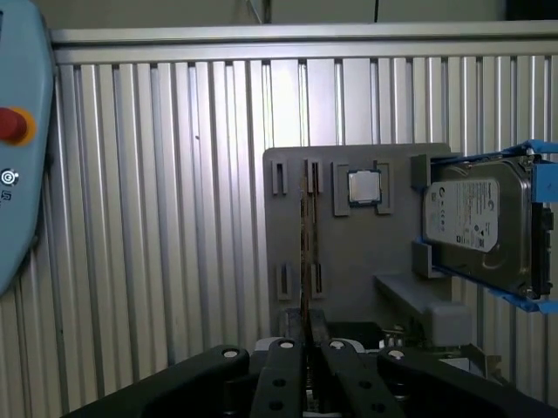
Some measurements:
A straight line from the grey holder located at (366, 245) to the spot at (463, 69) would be 0.224 m long.
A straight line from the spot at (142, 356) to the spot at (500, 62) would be 0.515 m long.
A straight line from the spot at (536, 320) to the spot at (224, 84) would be 0.448 m long.
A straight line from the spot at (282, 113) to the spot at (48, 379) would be 0.390 m long.
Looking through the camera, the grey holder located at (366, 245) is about 0.375 m away.
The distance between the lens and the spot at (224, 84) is 0.368 m.
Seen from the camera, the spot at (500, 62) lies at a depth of 0.379 m.
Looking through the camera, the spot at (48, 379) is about 0.378 m away.
